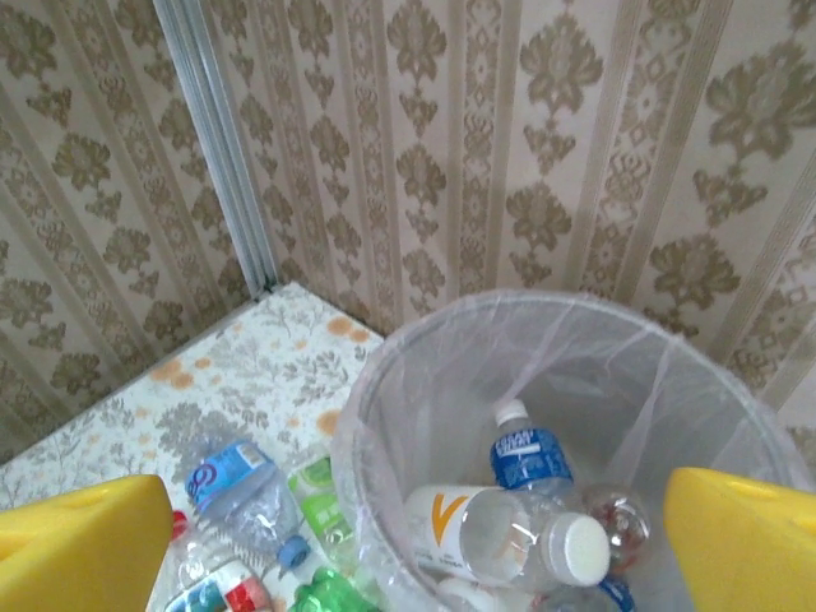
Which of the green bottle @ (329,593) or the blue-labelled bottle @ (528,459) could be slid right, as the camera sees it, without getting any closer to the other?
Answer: The blue-labelled bottle.
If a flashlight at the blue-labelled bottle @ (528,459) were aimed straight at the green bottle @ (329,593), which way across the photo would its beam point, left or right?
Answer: Left.
